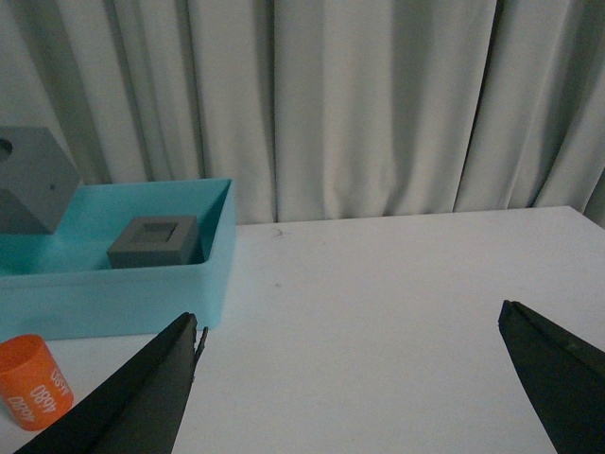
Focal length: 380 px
The sideways direction that takes the gripper toward the square-recess gray cube at [154, 240] is left.
Carrying the orange cylinder at [36, 394] to the square-recess gray cube at [154, 240] means a horizontal move to the right in the frame.
Along the image's vertical axis, the square-recess gray cube at [154, 240] is displaced from the orange cylinder at [36, 394] in this direction: up.
